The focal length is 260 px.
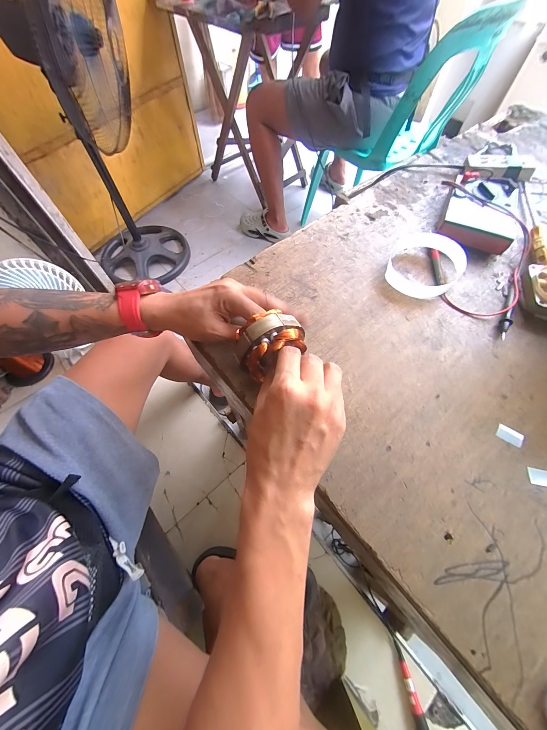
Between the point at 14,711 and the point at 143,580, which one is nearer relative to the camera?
the point at 14,711

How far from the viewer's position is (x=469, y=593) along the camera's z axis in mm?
224

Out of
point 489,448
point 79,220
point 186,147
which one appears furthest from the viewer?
point 186,147

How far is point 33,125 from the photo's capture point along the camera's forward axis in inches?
37.67

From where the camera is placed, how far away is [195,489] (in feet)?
2.312

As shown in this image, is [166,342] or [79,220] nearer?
[166,342]

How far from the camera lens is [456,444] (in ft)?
0.920

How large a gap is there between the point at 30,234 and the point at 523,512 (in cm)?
115.2

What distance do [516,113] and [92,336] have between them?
3.388ft

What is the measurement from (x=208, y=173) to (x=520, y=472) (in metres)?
2.007

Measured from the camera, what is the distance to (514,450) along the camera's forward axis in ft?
0.905

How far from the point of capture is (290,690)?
0.168 meters

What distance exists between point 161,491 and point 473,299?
2.622 feet

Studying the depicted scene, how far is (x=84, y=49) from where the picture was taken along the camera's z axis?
813 mm

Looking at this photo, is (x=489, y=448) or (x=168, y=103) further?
(x=168, y=103)

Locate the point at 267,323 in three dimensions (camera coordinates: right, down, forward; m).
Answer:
(-0.006, -0.039, 0.247)

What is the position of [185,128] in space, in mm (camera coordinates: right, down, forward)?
(-471, -1265, 1409)

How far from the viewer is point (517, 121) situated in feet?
2.026

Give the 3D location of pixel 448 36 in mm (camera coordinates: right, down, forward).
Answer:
(427, -801, 641)

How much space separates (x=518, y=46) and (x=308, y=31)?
127.2 cm

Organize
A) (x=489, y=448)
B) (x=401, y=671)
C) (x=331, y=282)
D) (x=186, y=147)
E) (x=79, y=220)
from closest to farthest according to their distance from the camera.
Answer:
(x=489, y=448) → (x=331, y=282) → (x=401, y=671) → (x=79, y=220) → (x=186, y=147)

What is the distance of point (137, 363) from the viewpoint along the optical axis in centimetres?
47.3

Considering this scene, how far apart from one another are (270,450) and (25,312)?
1.004 feet
